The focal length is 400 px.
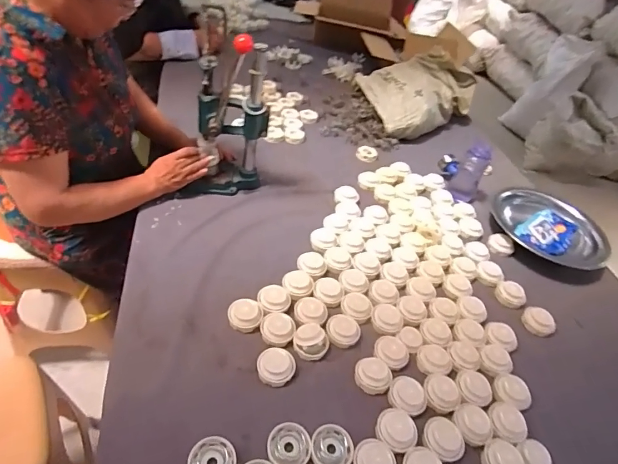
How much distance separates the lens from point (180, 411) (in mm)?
593

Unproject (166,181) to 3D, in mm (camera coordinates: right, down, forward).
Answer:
(-307, -108, 860)

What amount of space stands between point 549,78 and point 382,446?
8.494 feet

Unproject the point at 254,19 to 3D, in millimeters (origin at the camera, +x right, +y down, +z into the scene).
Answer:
(-240, -934, 1756)

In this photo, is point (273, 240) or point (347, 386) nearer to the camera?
point (347, 386)

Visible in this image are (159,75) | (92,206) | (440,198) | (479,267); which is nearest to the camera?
(92,206)

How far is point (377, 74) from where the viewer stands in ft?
4.274

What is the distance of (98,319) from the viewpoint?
3.609ft

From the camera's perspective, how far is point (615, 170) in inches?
85.26

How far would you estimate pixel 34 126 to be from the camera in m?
0.661

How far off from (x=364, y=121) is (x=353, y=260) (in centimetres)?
56.2

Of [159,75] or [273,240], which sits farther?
[159,75]

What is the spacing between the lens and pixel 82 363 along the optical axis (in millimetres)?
1180

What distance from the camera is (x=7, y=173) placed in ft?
2.253

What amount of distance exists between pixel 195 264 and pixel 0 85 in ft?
1.363

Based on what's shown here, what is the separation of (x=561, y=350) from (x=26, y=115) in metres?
1.069

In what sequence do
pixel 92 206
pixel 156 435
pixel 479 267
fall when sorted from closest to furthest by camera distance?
pixel 156 435 < pixel 92 206 < pixel 479 267

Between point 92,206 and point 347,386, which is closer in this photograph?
point 347,386

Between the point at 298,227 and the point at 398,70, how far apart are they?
0.780 metres

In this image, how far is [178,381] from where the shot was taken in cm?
62.6

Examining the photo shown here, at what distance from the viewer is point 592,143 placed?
2129 mm

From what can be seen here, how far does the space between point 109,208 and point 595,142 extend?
7.788 feet

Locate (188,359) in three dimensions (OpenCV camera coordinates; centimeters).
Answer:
(-19.6, 20.7, 65.1)
